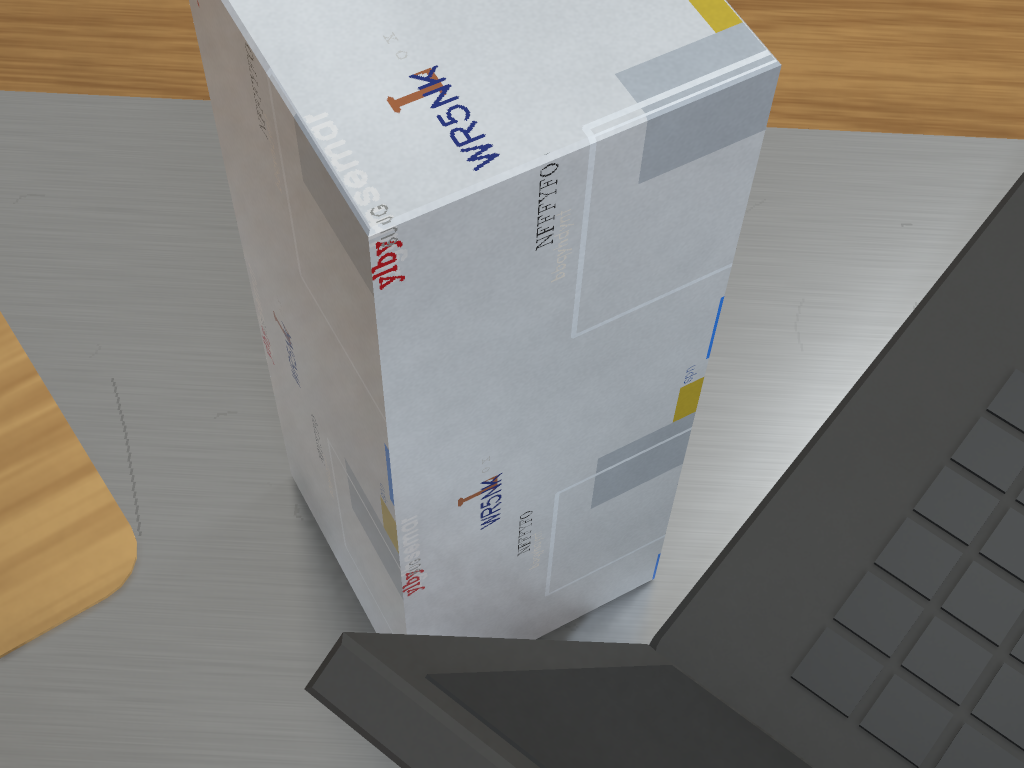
**Looking at this photo, what's the depth of the box seen at [487, 278]? (Unit: centimeters) Leave out the unit.**
23.2

**Let me know the depth of the spot at [9, 687]. (Unit: centimeters) Leave out the unit.**
36.6

**How far is the box seen at [487, 278] to the spot at [9, 687]? (Unit: centimeters) Leave out the unit.**
20.0

**Need the farther of the spot at [182, 536] and the spot at [385, 670] from the camera.**
spot at [182, 536]

**What's the as-the-crow-flies distance from the spot at [636, 2] to the spot at [858, 104]? (Unit: centimeters) Leave out the unit.**
128.4

**camera to the spot at [858, 104] distance pls
(Unit: centimeters) Leave out the unit.**
145.8

